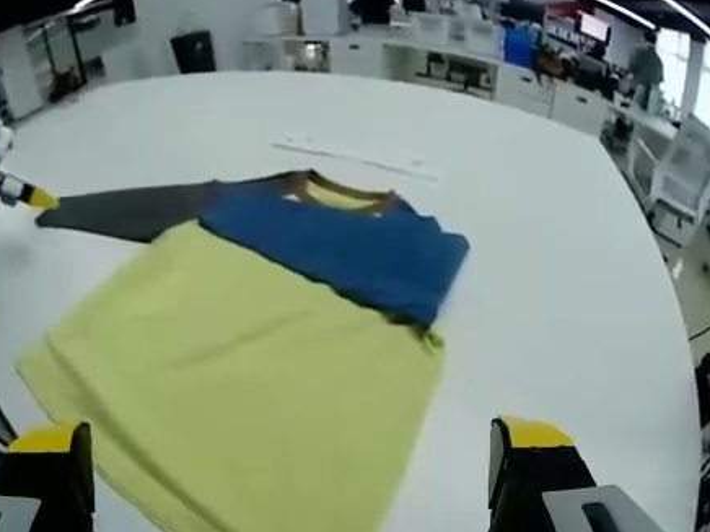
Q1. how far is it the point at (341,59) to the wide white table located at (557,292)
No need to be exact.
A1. About 235 centimeters, straight-line.

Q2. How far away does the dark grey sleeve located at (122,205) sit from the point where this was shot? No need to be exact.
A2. It's 43 centimeters away.

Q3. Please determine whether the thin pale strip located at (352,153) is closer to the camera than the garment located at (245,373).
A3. no

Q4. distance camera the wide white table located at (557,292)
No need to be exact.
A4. 35 centimeters or so.

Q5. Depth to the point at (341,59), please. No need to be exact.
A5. Close to 214 centimeters.

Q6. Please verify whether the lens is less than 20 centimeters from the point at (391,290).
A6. no

